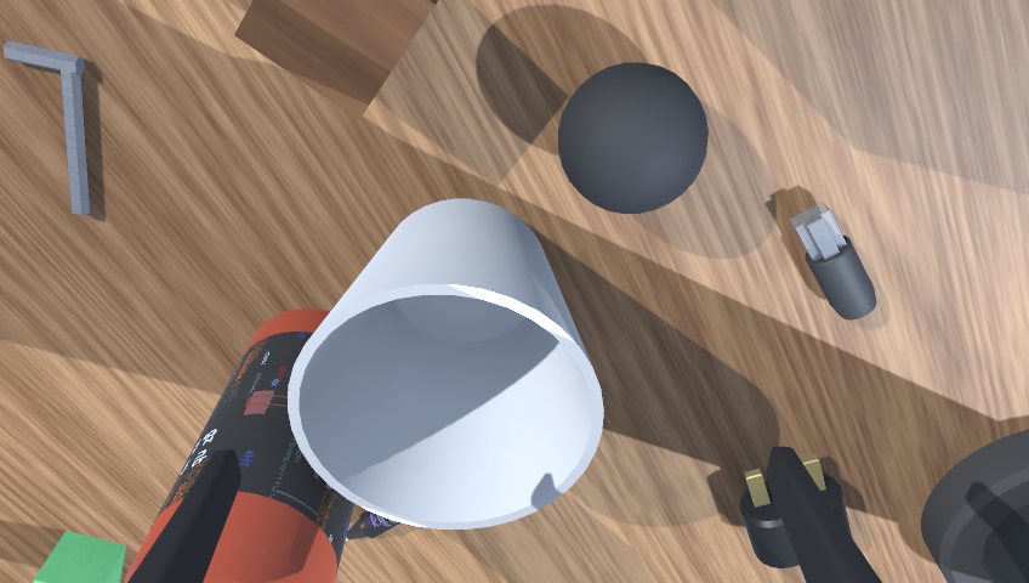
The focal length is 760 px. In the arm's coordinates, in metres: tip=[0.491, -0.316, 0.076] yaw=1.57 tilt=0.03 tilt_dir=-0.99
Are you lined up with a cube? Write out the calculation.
Cube: pixel (335, 43)
Where the gripper would land: (509, 295)
Gap right in the picture ≈ -0.044 m
Gap up in the picture ≈ 0.055 m
Picture right, in the arm's axes = (cos(yaw), sin(yaw)) = (cos(1.57), sin(1.57)) = (0.001, 1.000)
Picture up, in the arm's axes = (-sin(yaw), cos(yaw)) = (-1.000, 0.001)
Move = gap right · picture right + gap up · picture up = -0.044 · (0.001, 1.000) + 0.055 · (-1.000, 0.001) = (-0.055, -0.044) m
Target = tip + move = (0.491, -0.316) + (-0.055, -0.044) = (0.436, -0.360) m
Distance to move = √((-0.055)² + (-0.044)²) = 0.070 m
Lined up (within 0.02 m)? 0.070 ≥ 0.02, so no
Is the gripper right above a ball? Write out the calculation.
Ball: pixel (632, 137)
Where the gripper would land: (509, 295)
Gap right in the picture ≈ 0.032 m
Gap up in the picture ≈ 0.032 m
Picture right, in the arm's axes = (cos(yaw), sin(yaw)) = (cos(1.57), sin(1.57)) = (0.001, 1.000)
Picture up, in the arm's axes = (-sin(yaw), cos(yaw)) = (-1.000, 0.001)
Move = gap right · picture right + gap up · picture up = 0.032 · (0.001, 1.000) + 0.032 · (-1.000, 0.001) = (-0.032, 0.032) m
Target = tip + move = (0.491, -0.316) + (-0.032, 0.032) = (0.459, -0.284) m
Distance to move = √((-0.032)² + 0.032²) = 0.045 m
Lined up (within 0.02 m)? 0.045 ≥ 0.02, so no
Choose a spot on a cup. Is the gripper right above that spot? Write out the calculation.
Cup: pixel (449, 377)
Where the gripper would land: (509, 295)
Gap right in the picture ≈ -0.021 m
Gap up in the picture ≈ -0.062 m
Picture right, in the arm's axes = (cos(yaw), sin(yaw)) = (cos(1.57), sin(1.57)) = (0.001, 1.000)
Picture up, in the arm's axes = (-sin(yaw), cos(yaw)) = (-1.000, 0.001)
Move = gap right · picture right + gap up · picture up = -0.021 · (0.001, 1.000) + (-0.062) · (-1.000, 0.001) = (0.062, -0.021) m
Target = tip + move = (0.491, -0.316) + (0.062, -0.021) = (0.553, -0.337) m
Distance to move = √(0.062² + (-0.021)²) = 0.065 m
Lined up (within 0.02 m)? 0.065 ≥ 0.02, so no
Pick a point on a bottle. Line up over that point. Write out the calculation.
Bottle: pixel (278, 477)
Where the gripper would land: (509, 295)
Gap right in the picture ≈ -0.062 m
Gap up in the picture ≈ -0.050 m
Picture right, in the arm's axes = (cos(yaw), sin(yaw)) = (cos(1.57), sin(1.57)) = (0.001, 1.000)
Picture up, in the arm's axes = (-sin(yaw), cos(yaw)) = (-1.000, 0.001)
Move = gap right · picture right + gap up · picture up = -0.062 · (0.001, 1.000) + (-0.050) · (-1.000, 0.001) = (0.050, -0.062) m
Target = tip + move = (0.491, -0.316) + (0.050, -0.062) = (0.541, -0.378) m
Distance to move = √(0.050² + (-0.062)²) = 0.080 m
Lined up to begin with (within 0.02 m)? 0.080 ≥ 0.02, so no
